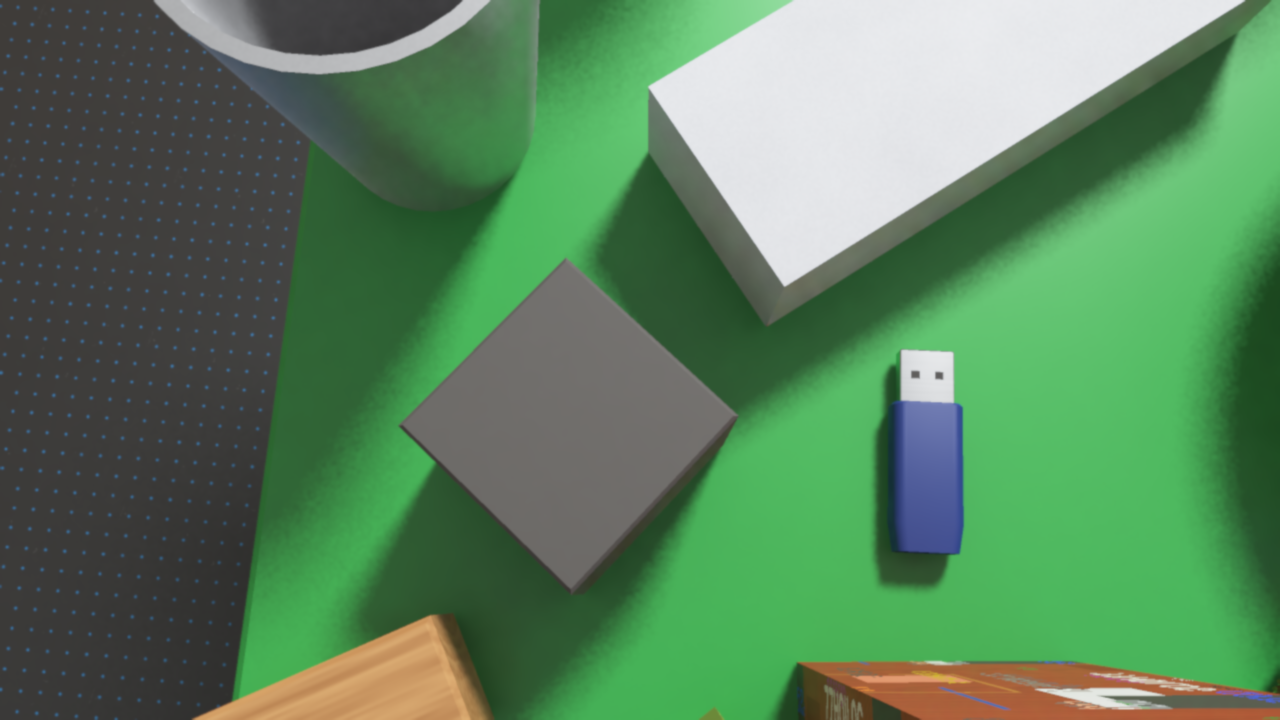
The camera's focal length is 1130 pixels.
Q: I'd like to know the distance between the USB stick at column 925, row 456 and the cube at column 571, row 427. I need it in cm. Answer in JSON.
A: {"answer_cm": 8.3}
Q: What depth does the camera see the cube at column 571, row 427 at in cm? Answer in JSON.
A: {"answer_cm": 20.9}
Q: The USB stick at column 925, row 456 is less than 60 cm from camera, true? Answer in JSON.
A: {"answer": true}
